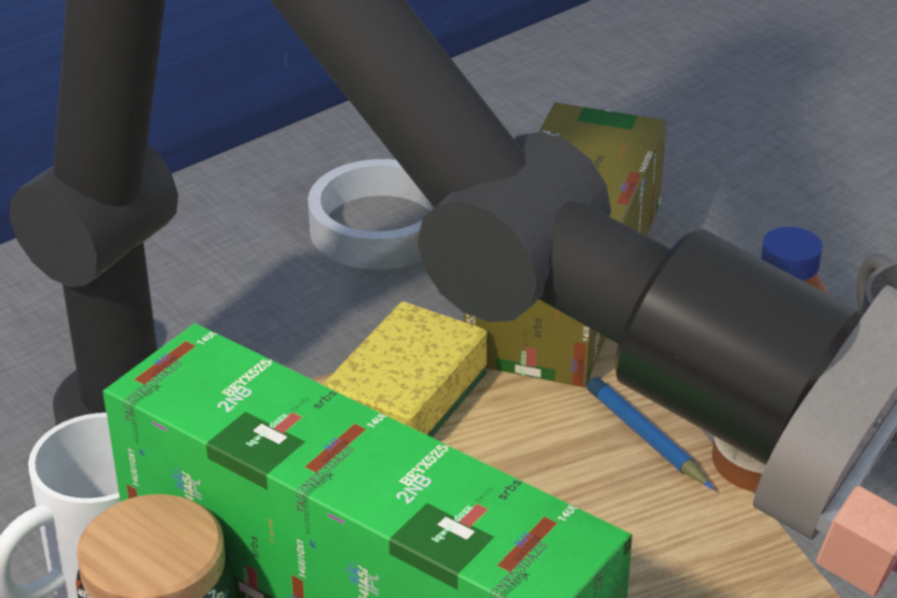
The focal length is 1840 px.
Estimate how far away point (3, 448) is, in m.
1.037
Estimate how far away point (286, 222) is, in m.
1.212
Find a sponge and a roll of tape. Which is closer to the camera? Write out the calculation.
Sponge: pixel (415, 367), depth ≈ 103.8 cm
Roll of tape: pixel (360, 241), depth ≈ 115.9 cm
Compare the depths: 103.8 < 115.9
Closer: sponge
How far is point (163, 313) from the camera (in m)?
1.135
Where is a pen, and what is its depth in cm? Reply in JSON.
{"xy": [646, 430], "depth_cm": 103.2}
